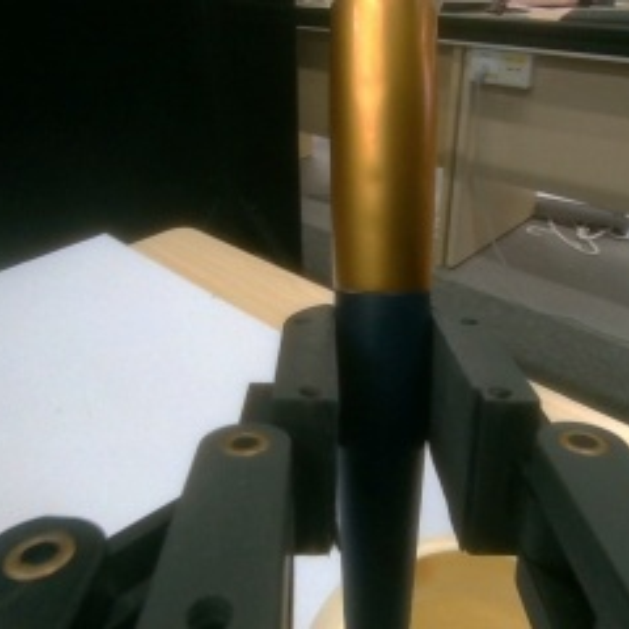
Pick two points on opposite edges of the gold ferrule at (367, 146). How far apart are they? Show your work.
Physical size ≈ 1.5 cm
Edge pixels: (331, 146), (433, 146)
Size in the image = 433 − 331 = 102 px
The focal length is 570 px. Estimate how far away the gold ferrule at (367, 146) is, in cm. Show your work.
Distance from the camera = focal length × physical size ÷ size in the image = 570 × 1.5 ÷ 102 = 8.4 cm
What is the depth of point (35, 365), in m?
0.427
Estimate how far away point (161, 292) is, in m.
0.514
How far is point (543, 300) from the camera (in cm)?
187.6
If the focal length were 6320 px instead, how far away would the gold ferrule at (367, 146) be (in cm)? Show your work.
Distance from the camera = focal length × physical size ÷ size in the image = 6320 × 1.5 ÷ 102 = 92.9 cm
